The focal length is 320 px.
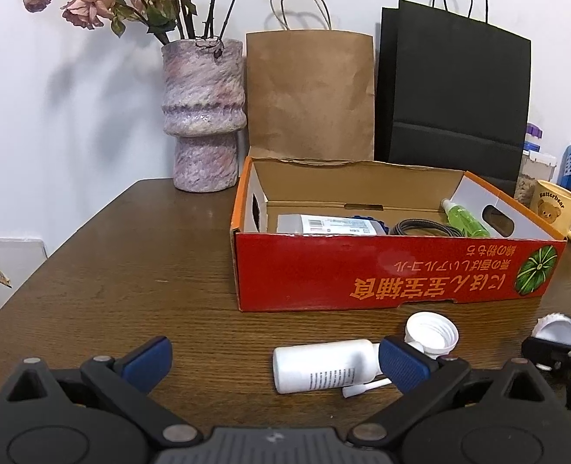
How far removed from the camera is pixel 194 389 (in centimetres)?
17.8

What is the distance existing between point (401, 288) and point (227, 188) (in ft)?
1.14

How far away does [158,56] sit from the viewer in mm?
502

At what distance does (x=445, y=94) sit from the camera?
0.42 metres

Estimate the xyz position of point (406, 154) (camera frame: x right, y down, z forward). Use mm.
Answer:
(183, -120, 460)

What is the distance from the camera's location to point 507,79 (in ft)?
1.29

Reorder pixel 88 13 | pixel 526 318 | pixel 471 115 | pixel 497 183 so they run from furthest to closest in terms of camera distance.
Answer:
pixel 497 183 → pixel 471 115 → pixel 88 13 → pixel 526 318

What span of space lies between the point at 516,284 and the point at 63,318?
1.377ft

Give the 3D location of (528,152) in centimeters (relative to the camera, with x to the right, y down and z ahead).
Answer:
(42.7, -14.9, 44.1)

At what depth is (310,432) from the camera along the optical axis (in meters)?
0.06

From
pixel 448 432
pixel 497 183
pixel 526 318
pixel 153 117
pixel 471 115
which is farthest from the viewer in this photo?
pixel 153 117

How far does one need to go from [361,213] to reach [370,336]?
238 mm

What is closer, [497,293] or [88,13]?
[497,293]

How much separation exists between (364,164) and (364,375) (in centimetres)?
31.6

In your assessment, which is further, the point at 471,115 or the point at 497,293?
the point at 471,115

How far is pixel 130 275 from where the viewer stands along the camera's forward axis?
0.950 ft

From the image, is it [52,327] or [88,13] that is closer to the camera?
[52,327]

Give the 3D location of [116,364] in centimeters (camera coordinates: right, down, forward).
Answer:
(-5.6, 4.3, 9.0)

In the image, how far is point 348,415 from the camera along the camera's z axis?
6.49 inches

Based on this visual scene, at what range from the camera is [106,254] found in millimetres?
323

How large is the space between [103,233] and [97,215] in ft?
0.24

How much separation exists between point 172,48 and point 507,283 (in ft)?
1.65

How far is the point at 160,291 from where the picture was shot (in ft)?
0.88
